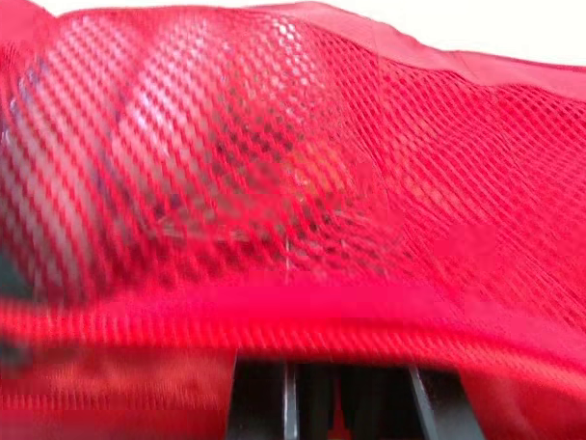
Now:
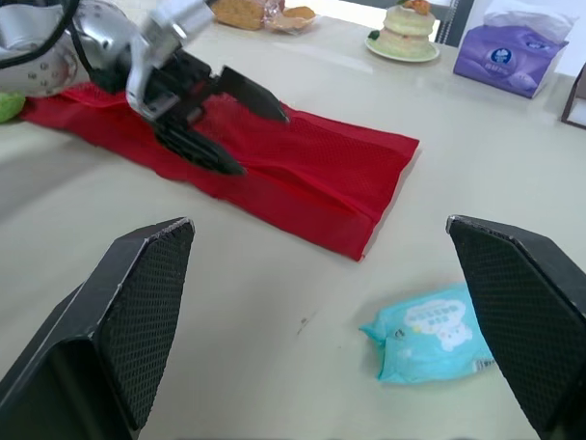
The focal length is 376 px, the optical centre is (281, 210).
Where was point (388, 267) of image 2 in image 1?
out of view
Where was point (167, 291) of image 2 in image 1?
on the gripper
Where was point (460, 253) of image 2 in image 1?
on the gripper
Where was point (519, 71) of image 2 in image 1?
out of view
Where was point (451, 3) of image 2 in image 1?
out of view
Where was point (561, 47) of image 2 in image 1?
out of view
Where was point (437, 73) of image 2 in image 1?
out of view
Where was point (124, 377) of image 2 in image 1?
on the gripper
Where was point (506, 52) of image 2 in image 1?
out of view
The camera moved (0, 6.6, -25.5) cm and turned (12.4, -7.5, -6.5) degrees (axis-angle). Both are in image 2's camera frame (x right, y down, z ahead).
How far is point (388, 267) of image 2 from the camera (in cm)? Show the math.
Match in image 1: out of view, so can't triangulate
Depth ≈ 27.7 cm
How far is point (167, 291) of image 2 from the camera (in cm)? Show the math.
Match in image 1: it moves with the camera, so can't triangulate
Depth ≈ 8.0 cm
